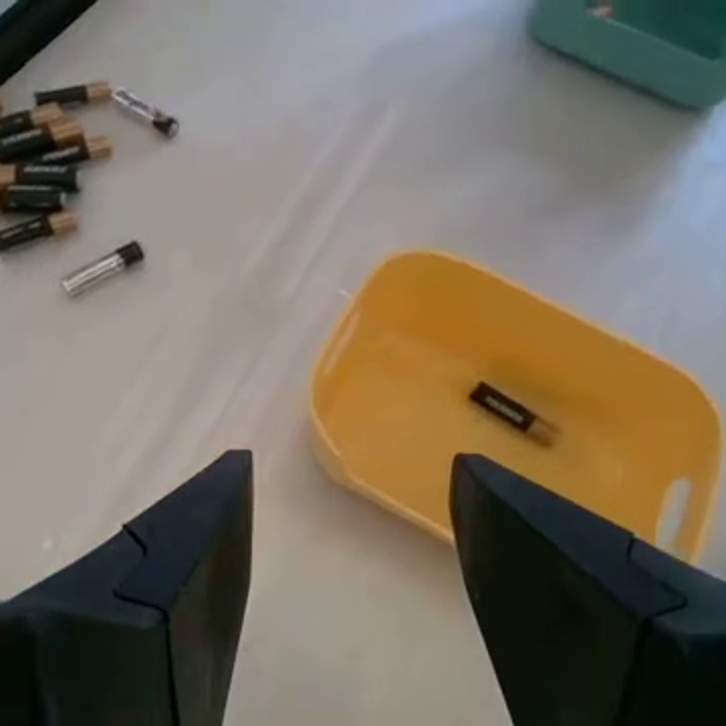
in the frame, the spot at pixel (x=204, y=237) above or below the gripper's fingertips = Above
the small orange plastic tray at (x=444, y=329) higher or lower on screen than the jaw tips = Higher
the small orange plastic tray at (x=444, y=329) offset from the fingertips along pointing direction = 20 cm
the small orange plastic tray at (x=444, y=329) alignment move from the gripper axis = Right 7 cm / down 3 cm
